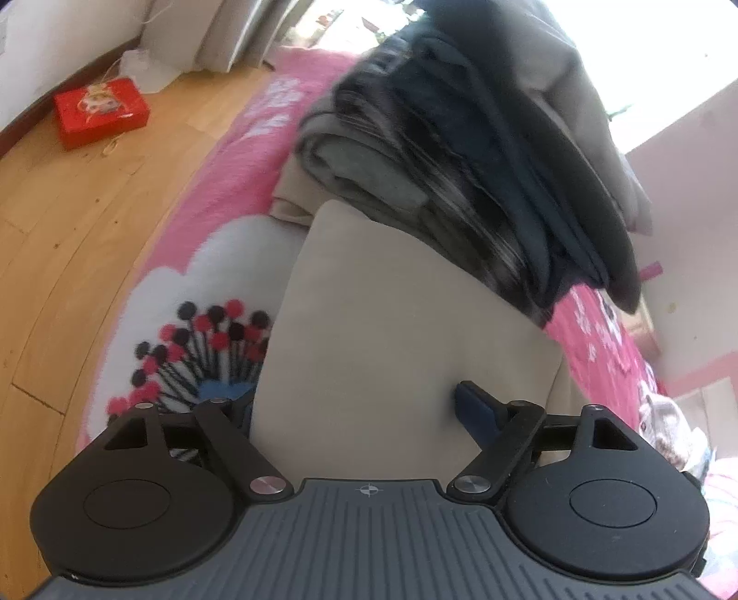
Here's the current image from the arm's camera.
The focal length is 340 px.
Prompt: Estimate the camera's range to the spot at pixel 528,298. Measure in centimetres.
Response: about 23.6cm

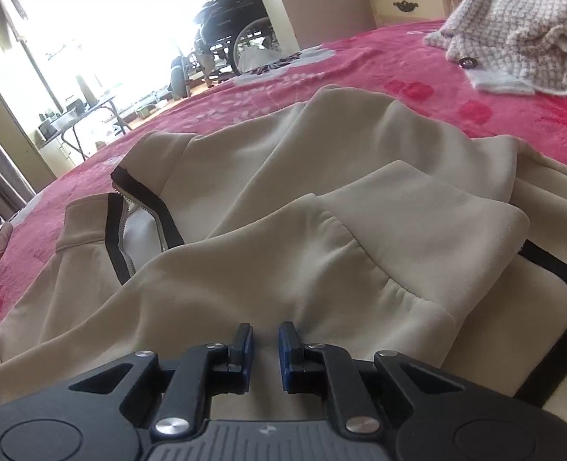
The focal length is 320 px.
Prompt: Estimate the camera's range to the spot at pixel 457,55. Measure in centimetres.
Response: about 35.9cm

